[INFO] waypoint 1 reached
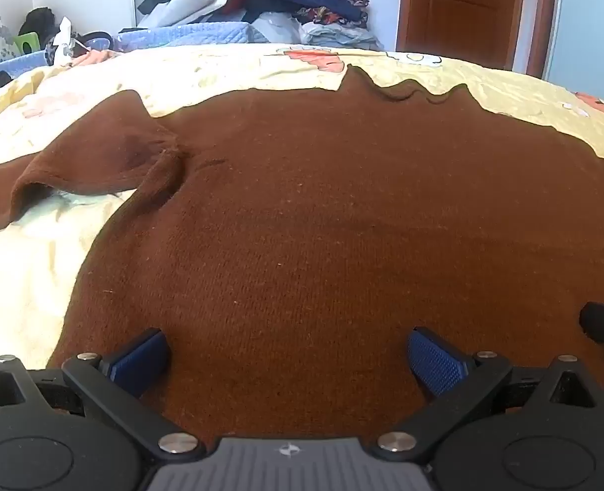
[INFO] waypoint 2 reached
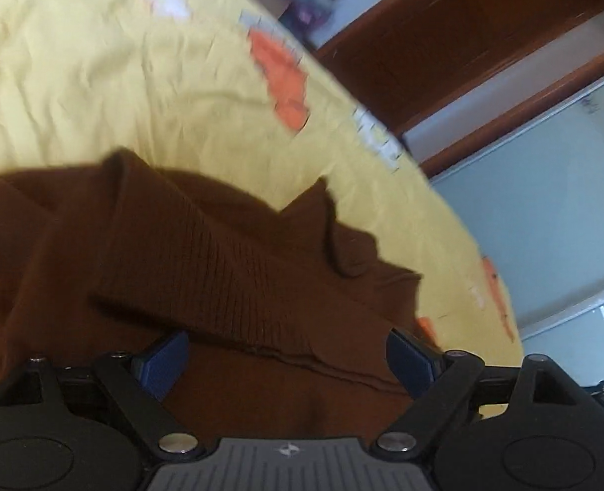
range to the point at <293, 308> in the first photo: 144 millimeters
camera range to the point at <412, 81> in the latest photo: 2202 millimeters
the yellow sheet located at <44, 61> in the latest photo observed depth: 143 millimeters
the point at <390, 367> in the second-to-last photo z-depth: 126 millimeters
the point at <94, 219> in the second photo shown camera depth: 127 millimeters
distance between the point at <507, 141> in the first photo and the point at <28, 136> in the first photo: 467 millimeters
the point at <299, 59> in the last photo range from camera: 397 millimeters
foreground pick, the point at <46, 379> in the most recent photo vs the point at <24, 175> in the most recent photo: the point at <46, 379> in the most recent photo
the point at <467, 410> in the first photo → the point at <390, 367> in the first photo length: 58 millimeters
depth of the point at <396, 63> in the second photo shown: 2094 millimeters
